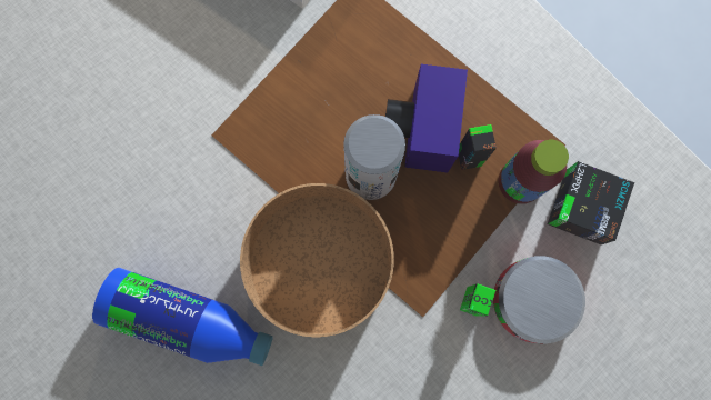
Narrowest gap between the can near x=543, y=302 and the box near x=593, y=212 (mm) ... 37 millimetres
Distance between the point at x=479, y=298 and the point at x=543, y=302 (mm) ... 71 millimetres
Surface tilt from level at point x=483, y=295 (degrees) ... 0°
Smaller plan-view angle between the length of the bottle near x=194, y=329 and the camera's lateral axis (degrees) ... 19°
